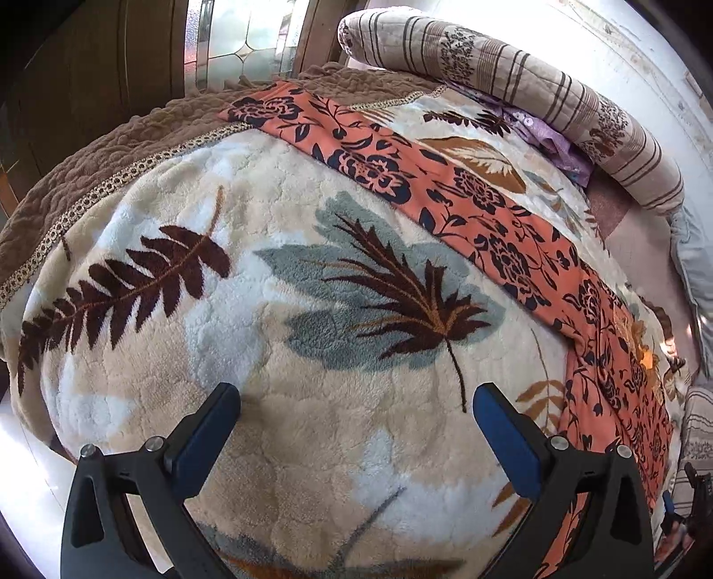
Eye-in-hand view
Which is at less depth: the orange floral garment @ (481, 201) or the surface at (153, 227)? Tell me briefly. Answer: The surface at (153, 227) sits closer.
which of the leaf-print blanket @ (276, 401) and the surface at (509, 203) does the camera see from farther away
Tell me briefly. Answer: The surface at (509, 203) is the more distant one.
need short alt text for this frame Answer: Gripper over a bed with orange floral cloth
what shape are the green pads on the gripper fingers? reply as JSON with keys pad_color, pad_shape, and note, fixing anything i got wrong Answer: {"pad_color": "blue", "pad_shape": "elongated with rounded ends", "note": "the pads are blue, not green"}
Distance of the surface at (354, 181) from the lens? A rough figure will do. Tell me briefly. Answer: About 20 centimeters from the camera.
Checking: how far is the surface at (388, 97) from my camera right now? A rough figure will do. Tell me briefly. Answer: The camera is 32 centimeters from the surface at (388, 97).
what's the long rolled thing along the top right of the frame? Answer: a striped, patterned bolster or rolled-up fabric
